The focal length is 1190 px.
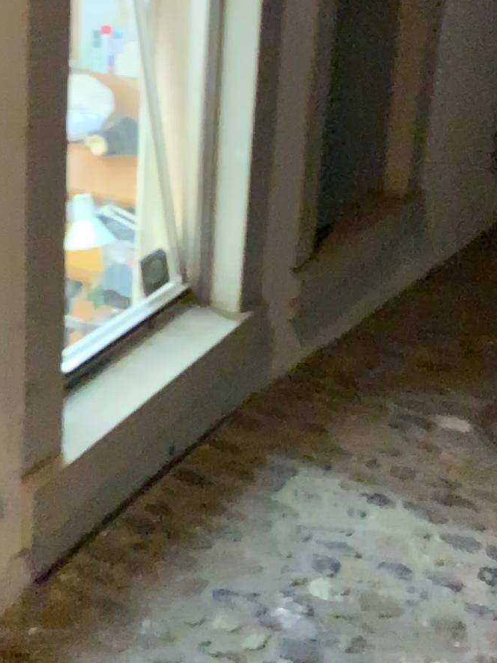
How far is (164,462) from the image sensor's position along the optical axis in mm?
2960

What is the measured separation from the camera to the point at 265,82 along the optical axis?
124 inches

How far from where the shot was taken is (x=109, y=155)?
10.3 ft

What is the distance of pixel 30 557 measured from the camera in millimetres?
2389

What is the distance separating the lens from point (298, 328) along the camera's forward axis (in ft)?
12.2

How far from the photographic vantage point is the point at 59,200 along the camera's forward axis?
2.23 m

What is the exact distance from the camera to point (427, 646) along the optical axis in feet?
7.86

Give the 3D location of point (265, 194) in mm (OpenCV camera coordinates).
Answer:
(48, -381, 3298)

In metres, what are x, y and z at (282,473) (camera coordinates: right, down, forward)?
(0.08, 0.35, 3.03)

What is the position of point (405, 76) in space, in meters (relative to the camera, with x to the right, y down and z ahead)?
(0.58, -0.94, 4.36)

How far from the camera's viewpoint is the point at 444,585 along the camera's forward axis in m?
2.63

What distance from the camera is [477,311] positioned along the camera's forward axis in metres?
4.47
